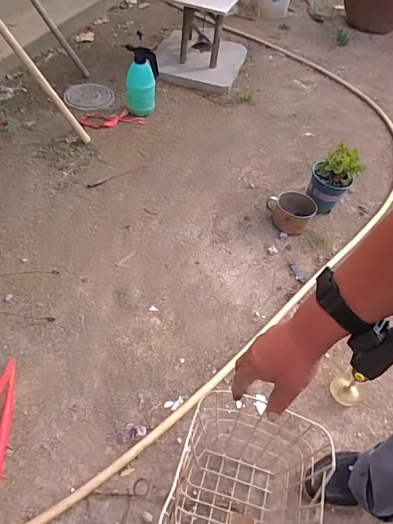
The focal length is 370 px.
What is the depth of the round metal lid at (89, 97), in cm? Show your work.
Endpoints: (63, 97), (115, 97)
Physical size ~ 24.6 cm
Size in the image = 115 - 63 = 52 px
Depth = focal length * physical size / size in the image = 370 * 24.6 / 52 = 175.0 cm
